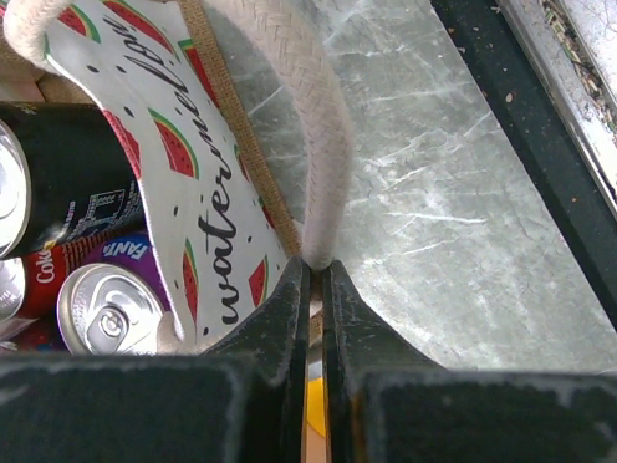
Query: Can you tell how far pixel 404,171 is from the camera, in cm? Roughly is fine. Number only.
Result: 27
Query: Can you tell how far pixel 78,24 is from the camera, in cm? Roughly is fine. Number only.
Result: 17
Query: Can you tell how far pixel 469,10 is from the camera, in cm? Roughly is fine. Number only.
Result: 25
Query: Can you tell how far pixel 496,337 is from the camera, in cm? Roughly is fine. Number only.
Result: 27
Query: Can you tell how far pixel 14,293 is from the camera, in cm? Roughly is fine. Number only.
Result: 22
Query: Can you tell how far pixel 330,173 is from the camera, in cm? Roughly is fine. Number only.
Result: 10
